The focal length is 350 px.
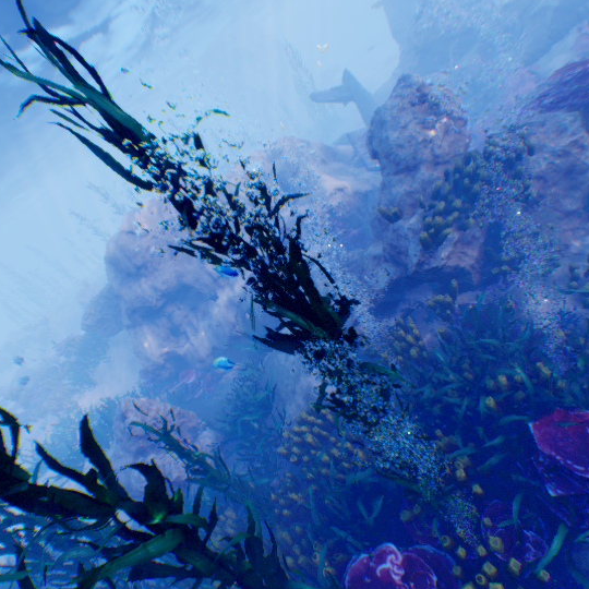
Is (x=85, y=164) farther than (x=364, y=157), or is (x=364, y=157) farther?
(x=85, y=164)

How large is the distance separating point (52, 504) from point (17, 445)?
73 cm

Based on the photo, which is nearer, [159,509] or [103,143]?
[159,509]

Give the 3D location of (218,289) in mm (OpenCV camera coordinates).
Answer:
(-2998, -173, 13565)

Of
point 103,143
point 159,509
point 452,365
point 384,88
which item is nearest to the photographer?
point 159,509

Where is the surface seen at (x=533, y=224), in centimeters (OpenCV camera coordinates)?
(510, -149, 773)

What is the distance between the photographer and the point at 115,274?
13.6m

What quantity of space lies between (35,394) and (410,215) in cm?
2153

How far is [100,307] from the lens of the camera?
52.2 ft

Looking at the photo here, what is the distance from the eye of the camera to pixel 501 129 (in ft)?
41.4

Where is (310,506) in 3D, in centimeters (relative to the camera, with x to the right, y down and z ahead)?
(28, 388, 628)

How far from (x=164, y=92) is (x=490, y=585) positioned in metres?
60.8

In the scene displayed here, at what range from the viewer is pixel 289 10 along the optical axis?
69503 millimetres

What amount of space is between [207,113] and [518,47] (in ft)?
62.2

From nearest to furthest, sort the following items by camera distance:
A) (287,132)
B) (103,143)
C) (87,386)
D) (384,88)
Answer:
(87,386), (384,88), (287,132), (103,143)

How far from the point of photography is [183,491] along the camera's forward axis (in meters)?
9.14

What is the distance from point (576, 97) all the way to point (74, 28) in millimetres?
19595

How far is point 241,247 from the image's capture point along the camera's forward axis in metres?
3.01

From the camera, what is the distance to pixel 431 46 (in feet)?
60.0

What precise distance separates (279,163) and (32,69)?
12.7 meters

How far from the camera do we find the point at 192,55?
40838 mm

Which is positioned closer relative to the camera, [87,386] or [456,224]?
[456,224]

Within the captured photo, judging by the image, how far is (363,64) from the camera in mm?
50968
